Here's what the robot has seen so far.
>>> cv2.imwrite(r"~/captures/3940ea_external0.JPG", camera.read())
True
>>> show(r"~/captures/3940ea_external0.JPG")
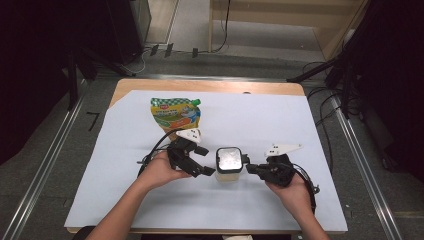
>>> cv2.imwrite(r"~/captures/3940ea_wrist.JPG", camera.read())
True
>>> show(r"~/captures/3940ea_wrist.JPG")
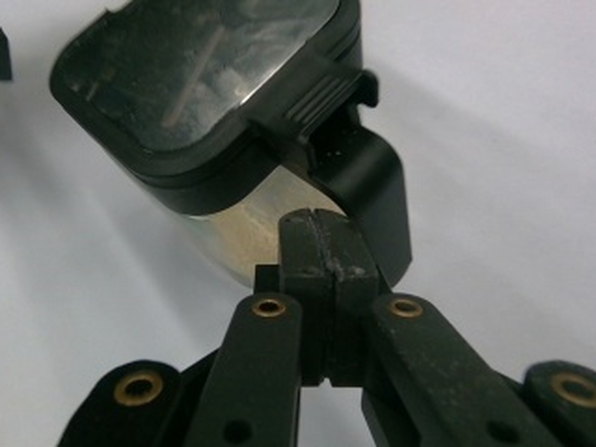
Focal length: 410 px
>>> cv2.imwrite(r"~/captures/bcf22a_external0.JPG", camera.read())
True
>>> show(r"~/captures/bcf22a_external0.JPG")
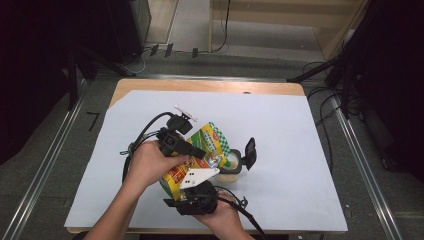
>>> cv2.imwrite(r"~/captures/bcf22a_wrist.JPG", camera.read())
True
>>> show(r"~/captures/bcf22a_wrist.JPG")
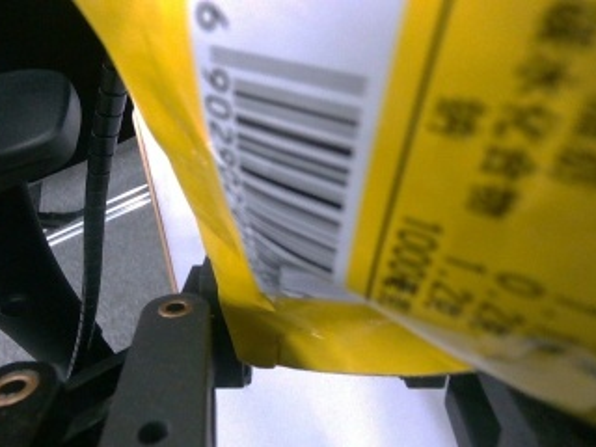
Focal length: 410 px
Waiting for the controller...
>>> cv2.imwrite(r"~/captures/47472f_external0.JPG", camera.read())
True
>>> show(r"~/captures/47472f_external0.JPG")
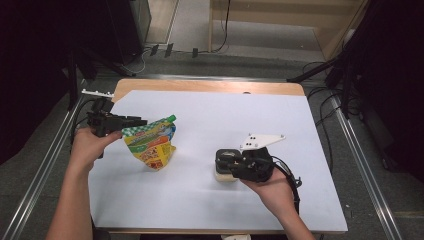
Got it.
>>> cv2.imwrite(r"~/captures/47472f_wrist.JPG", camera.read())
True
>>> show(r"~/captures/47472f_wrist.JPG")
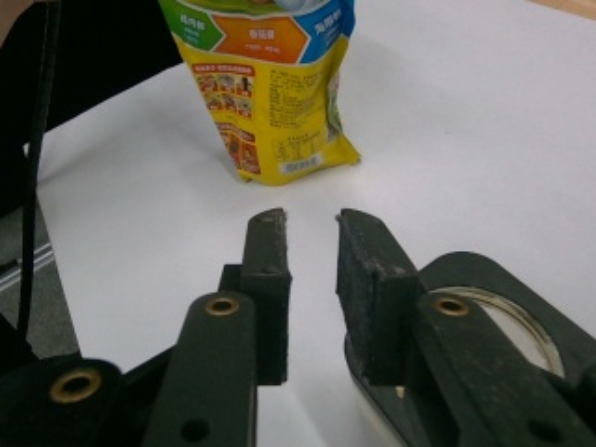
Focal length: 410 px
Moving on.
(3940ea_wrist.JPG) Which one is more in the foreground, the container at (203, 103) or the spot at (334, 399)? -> the container at (203, 103)
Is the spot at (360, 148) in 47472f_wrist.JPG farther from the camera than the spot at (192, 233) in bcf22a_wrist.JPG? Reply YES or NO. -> YES
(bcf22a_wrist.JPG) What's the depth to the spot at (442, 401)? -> 6.0in
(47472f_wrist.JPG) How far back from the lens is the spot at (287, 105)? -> 10.3in
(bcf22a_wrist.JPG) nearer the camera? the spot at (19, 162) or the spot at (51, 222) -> the spot at (19, 162)
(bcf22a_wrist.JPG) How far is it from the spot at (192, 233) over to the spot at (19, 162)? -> 3.6in
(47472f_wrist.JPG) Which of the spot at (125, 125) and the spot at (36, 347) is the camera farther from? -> the spot at (36, 347)
